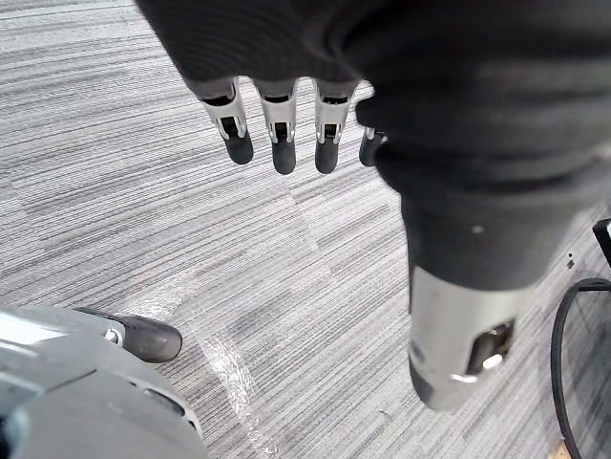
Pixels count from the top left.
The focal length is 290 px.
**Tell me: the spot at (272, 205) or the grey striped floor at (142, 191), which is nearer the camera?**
the grey striped floor at (142, 191)

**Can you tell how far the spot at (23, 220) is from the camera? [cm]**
around 46.1 centimeters

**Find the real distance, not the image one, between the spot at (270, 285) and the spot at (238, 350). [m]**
around 0.137 meters

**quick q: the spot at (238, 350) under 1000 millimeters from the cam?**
yep

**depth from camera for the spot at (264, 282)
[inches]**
around 23.4 inches

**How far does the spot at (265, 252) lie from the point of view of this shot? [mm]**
around 606 millimeters

